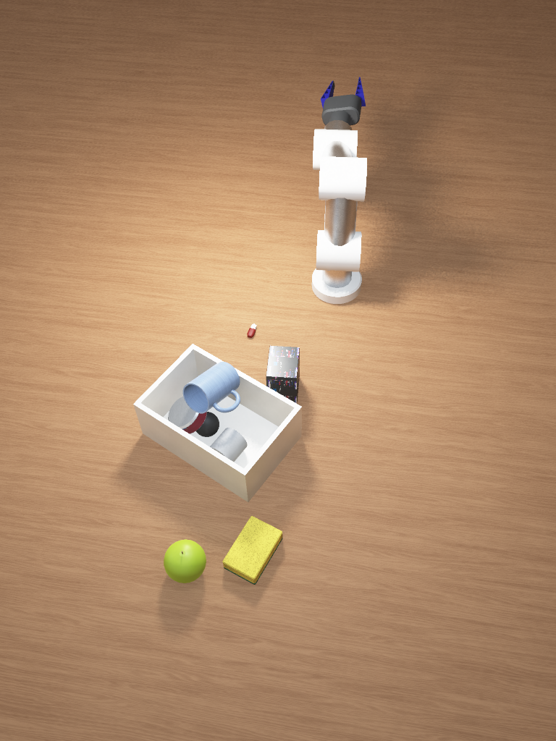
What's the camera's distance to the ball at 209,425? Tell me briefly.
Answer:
Approximately 1.64 metres.
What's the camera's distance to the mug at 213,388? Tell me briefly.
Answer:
Approximately 1.58 metres.
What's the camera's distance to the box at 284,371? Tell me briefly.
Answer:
Approximately 1.64 metres.
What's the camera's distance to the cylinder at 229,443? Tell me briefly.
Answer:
Approximately 1.60 metres.
